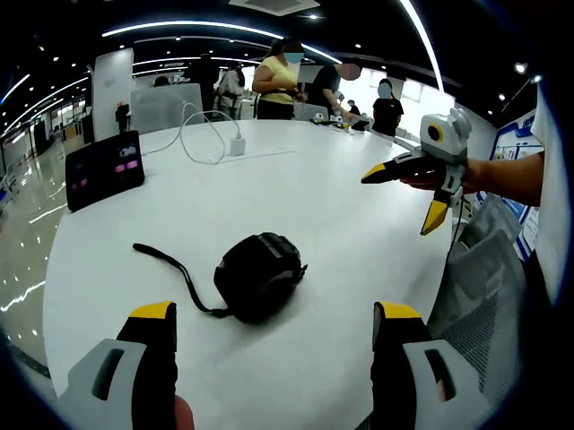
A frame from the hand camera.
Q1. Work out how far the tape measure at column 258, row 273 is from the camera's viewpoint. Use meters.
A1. 0.147 m.

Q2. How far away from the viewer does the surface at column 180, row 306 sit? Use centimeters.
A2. 18.0 cm.

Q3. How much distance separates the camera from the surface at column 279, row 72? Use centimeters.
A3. 118.3 cm.

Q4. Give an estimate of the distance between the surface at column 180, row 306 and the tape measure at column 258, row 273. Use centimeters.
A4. 11.9 cm.

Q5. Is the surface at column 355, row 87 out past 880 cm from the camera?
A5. No.

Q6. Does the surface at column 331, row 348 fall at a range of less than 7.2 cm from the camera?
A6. No.

